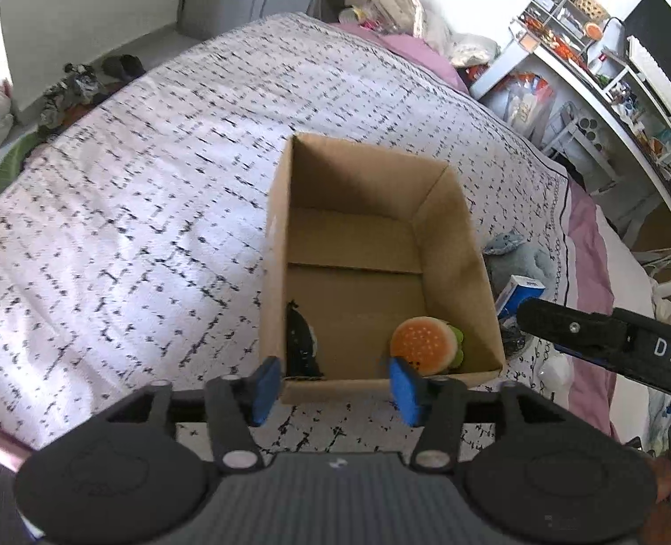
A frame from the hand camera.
Between the burger plush @ 423,344 and the open cardboard box @ 447,219, the lens is nearest to the burger plush.
The range from the camera to the point at 167,50 is 1127mm.
The camera's distance to the black plush @ 301,341 comes out to 227mm.
The picture puts the point at 193,30 at a depth of 1199mm.
Depth-wise, of the point at 414,434 and the point at 466,99, the nearer is the point at 414,434.
